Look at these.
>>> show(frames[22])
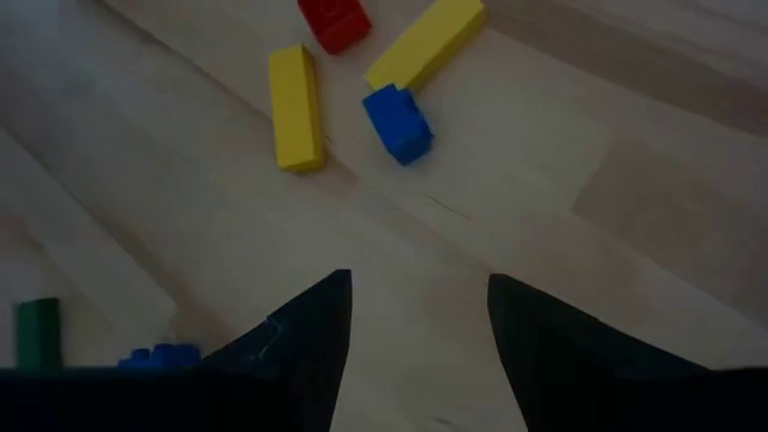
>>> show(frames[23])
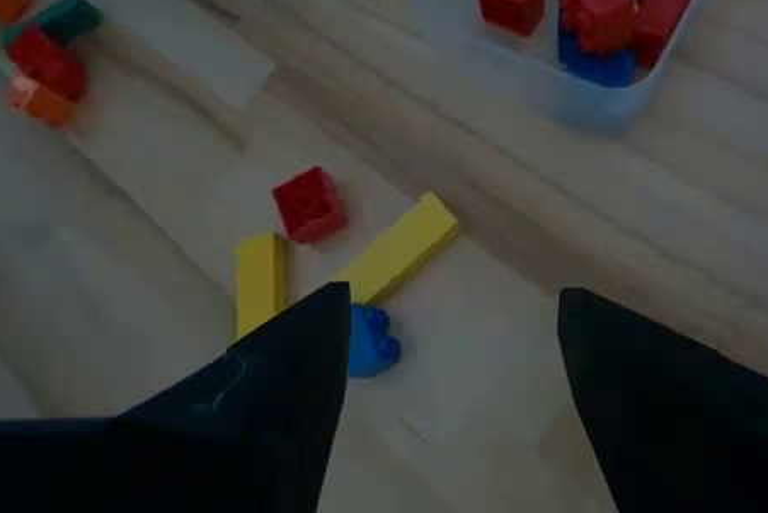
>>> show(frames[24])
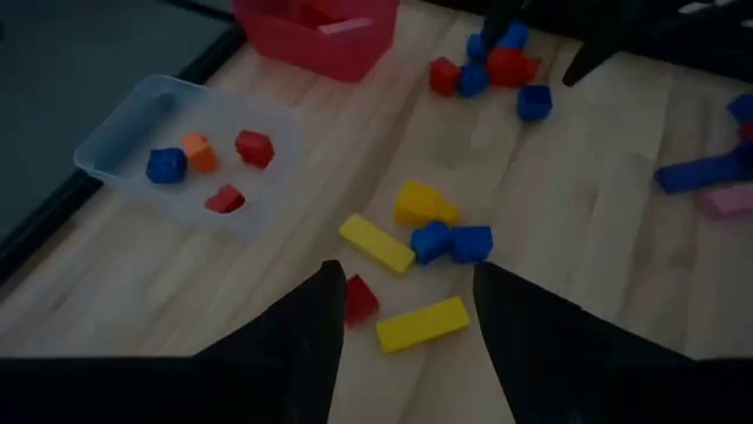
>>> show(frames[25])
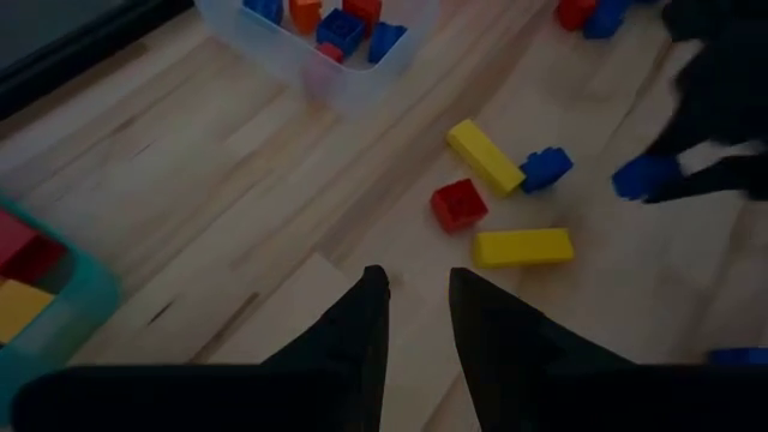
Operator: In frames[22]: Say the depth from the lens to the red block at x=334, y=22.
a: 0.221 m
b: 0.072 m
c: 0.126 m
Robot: a
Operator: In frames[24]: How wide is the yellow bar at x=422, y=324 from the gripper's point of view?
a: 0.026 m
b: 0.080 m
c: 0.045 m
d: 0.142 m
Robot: a
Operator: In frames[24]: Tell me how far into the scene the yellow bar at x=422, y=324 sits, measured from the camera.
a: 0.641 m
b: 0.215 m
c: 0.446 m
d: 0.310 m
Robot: d
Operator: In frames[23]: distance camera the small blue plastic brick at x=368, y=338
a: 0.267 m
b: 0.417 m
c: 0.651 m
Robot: a
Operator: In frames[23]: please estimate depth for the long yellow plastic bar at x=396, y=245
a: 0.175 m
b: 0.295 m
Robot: b
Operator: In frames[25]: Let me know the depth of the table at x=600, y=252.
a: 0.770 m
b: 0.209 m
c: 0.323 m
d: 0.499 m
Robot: c
